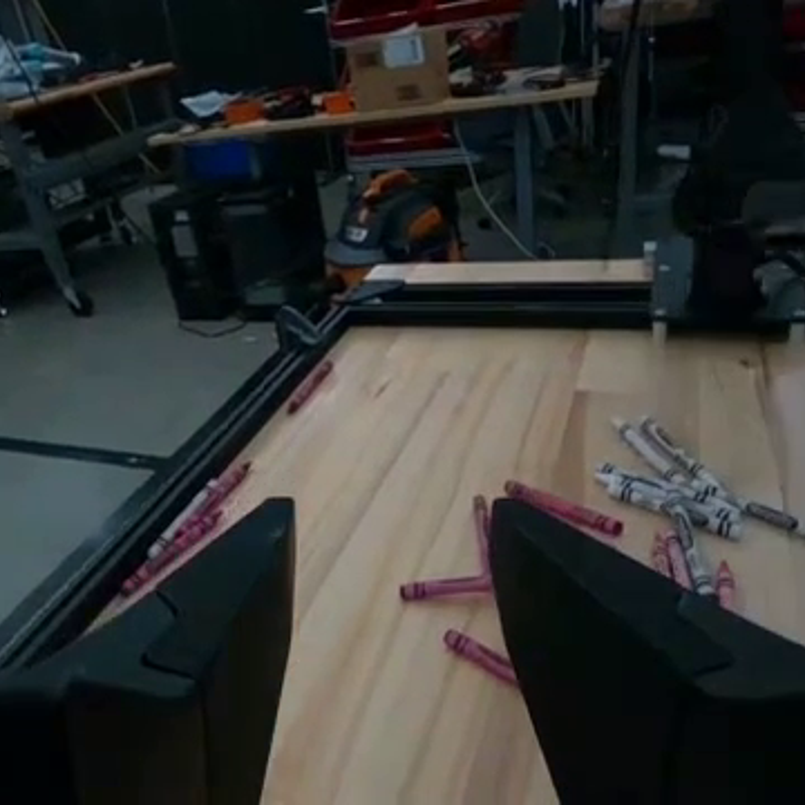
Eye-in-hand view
Prompt: From the jaws, how far left or right is the dark pink crayon at <437, 589>? Measure in inches. Return JSON. Positive means left.
Response: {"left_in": -1.8}

Prompt: Figure out the distance from the fingertips to the red-pink crayon at <461, 645>. Measure in inches. Return JSON.
Response: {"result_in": 11.7}

Prompt: Along the direction of approach, how far does the dark pink crayon at <437, 589> lie ahead of the tips? Measure in inches. Return JSON.
Response: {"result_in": 10.3}

Prompt: To aim at the dark pink crayon at <437, 589>, must I shift up or down in what my camera sees? Return JSON.
Response: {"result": "down"}

